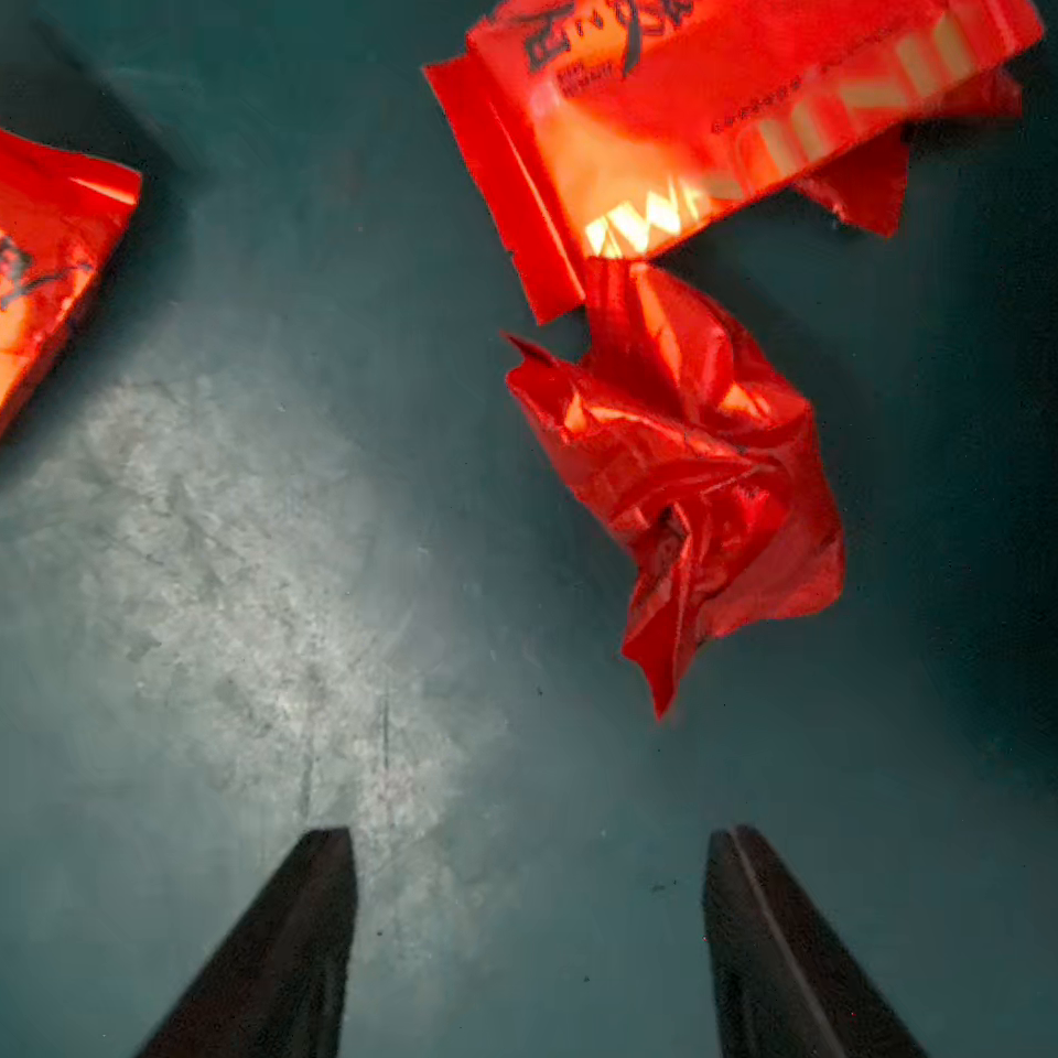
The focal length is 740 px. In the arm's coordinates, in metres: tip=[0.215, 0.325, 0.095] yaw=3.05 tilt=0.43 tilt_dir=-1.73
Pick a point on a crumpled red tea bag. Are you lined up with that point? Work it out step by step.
Crumpled red tea bag: pixel (689, 471)
Where the gripper would land: (484, 676)
Offset right in the picture ≈ 0.037 m
Offset up in the picture ≈ 0.050 m
Picture right, in the arm's axes = (cos(yaw), sin(yaw)) = (cos(3.05), sin(3.05)) = (-0.996, 0.091)
Picture up, in the arm's axes = (-sin(yaw), cos(yaw)) = (-0.091, -0.996)
Move = offset right * picture right + offset up * picture up = 0.037 * (-0.996, 0.091) + 0.050 * (-0.091, -0.996) = (-0.041, -0.046) m
Goal = tip + move = (0.215, 0.325) + (-0.041, -0.046) = (0.174, 0.279) m
Length of the move = sqrt((-0.041)^2 + (-0.046)^2) = 0.062 m
Lined up (within 0.02 m)? 0.062 >= 0.02, so no
